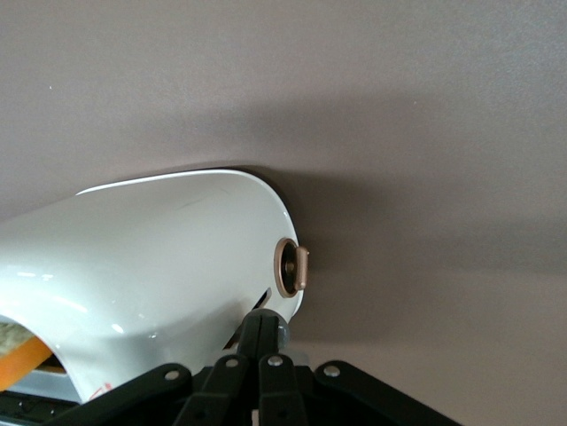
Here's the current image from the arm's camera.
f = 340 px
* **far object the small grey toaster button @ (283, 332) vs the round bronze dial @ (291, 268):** the round bronze dial
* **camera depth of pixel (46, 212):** 213mm
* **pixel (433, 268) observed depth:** 239mm
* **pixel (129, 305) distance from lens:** 127mm
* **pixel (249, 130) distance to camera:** 249mm
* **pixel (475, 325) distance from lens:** 243mm
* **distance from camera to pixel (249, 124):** 248mm
